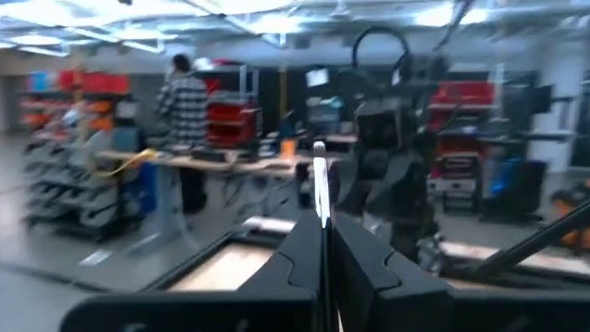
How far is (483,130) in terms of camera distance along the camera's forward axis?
3.49 metres

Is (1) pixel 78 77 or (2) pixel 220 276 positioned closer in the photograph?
(2) pixel 220 276

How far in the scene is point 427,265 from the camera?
580mm

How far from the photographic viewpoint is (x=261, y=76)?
4.83 m

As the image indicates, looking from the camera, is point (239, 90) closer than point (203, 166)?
No

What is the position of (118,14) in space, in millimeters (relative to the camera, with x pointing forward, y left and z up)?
(4573, 2469, 2124)

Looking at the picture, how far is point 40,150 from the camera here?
2.84 metres

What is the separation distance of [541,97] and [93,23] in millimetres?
5751

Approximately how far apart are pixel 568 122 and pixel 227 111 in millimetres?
4134

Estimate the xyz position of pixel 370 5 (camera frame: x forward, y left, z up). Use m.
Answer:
(4.243, -0.986, 2.088)

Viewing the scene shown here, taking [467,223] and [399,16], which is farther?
[399,16]

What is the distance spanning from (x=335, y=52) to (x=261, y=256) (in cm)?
440.1

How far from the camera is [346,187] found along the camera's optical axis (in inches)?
12.16

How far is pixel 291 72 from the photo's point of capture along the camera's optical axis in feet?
15.60

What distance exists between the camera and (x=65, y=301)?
1.90 metres

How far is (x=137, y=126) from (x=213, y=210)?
142.5cm

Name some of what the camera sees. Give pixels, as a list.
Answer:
- plaid shirt [184, 94]

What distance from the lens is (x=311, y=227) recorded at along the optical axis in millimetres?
91
